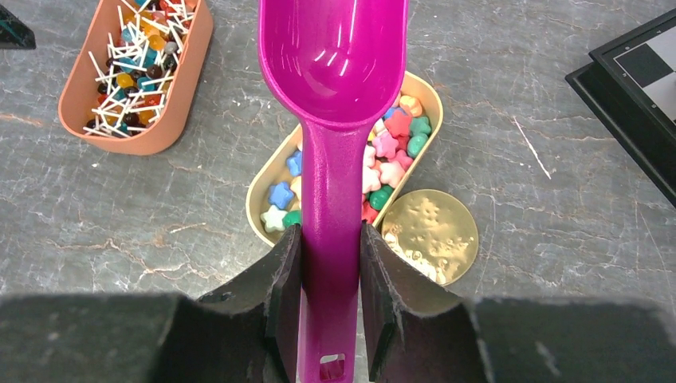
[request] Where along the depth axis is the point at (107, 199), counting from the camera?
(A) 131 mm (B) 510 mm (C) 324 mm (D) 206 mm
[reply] (C)
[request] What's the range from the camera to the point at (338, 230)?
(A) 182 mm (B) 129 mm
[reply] (B)
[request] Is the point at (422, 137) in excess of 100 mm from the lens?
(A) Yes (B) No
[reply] (A)
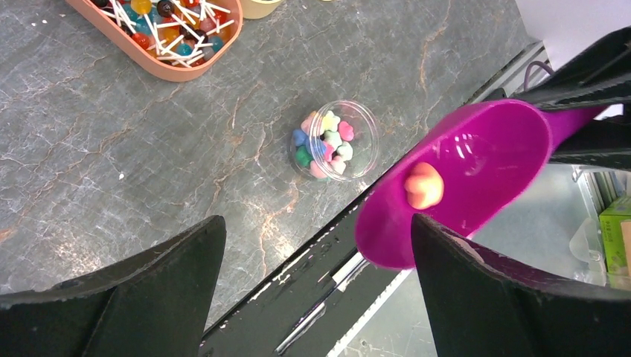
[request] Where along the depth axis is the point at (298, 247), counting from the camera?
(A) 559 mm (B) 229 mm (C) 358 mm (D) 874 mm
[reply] (C)
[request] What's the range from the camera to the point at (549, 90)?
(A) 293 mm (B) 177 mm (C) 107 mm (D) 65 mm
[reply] (B)
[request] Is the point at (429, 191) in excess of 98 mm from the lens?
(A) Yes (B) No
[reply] (A)
